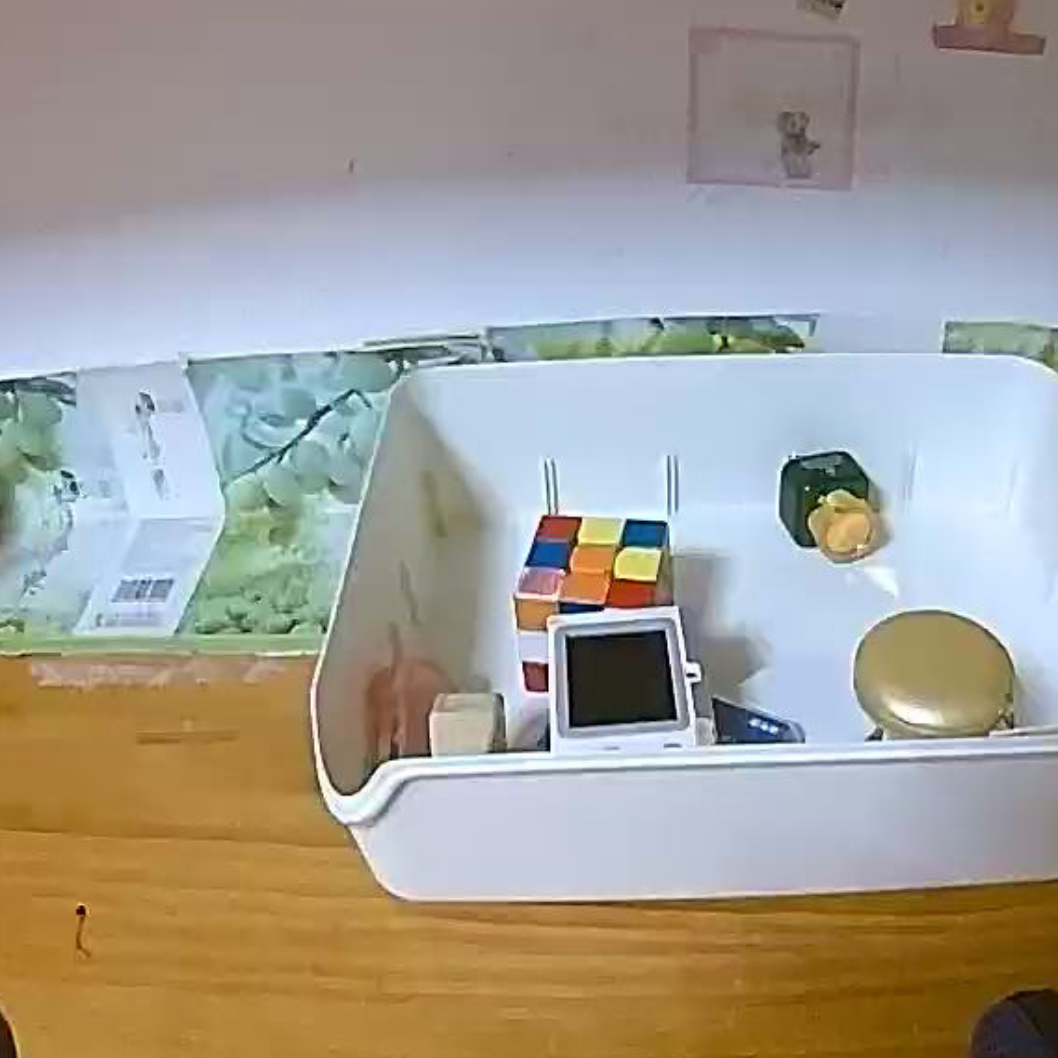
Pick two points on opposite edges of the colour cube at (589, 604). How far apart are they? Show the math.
Actual size ≈ 5.7 cm
Endpoints: (514, 604), (661, 604)
Size in pixels = 661 - 514 = 147 px
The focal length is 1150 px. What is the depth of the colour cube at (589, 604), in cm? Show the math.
Distance from the camera = focal length × actual size / size in pixels = 1150 × 5.7 / 147 = 44.6 cm
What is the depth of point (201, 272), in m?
0.510
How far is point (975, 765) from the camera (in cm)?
33.0
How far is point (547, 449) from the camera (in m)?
0.540
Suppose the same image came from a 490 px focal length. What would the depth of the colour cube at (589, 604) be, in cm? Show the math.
Distance from the camera = focal length × actual size / size in pixels = 490 × 5.7 / 147 = 19.0 cm
